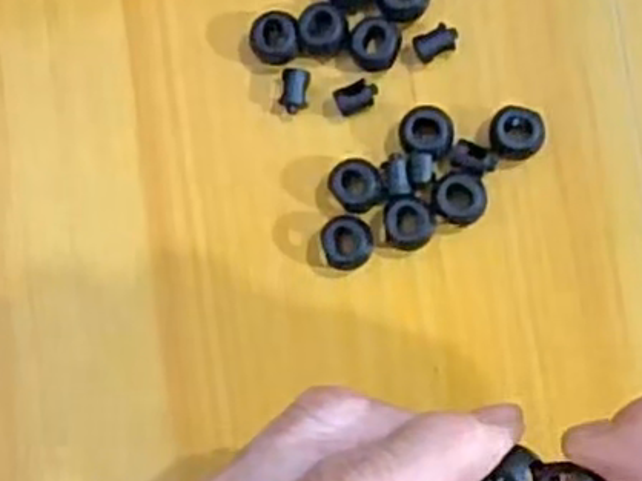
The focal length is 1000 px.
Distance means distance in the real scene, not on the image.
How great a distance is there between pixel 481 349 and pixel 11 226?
0.168 metres

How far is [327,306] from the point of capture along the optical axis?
333 millimetres

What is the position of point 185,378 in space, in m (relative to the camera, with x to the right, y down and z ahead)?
(-0.046, 0.047, 0.339)

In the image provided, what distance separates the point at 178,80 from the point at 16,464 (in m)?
0.143

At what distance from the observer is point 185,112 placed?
1.148ft

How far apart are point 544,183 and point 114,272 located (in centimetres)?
14.9

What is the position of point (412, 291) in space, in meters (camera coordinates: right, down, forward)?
(0.030, 0.017, 0.331)

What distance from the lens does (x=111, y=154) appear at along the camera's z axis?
0.352 meters

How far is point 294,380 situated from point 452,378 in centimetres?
5.2

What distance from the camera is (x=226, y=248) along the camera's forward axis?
0.342 metres

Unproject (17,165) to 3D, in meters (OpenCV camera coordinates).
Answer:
(-0.106, -0.026, 0.356)

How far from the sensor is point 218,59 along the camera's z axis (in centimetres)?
35.0

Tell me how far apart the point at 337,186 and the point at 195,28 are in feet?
0.255

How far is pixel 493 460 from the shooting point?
0.214 meters

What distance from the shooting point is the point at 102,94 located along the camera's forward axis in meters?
0.354

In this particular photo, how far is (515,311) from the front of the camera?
0.324m

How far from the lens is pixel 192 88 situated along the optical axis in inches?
13.80
